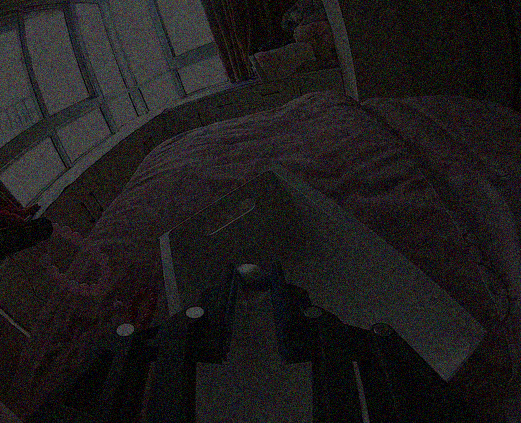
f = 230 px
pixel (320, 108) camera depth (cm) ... 57.7
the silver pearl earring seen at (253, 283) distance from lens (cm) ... 11.4
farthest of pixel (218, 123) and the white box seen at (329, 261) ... pixel (218, 123)
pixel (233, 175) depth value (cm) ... 50.2
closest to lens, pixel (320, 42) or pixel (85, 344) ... pixel (85, 344)
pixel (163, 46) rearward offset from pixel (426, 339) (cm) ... 159.7
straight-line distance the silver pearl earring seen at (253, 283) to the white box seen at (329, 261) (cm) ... 17.1
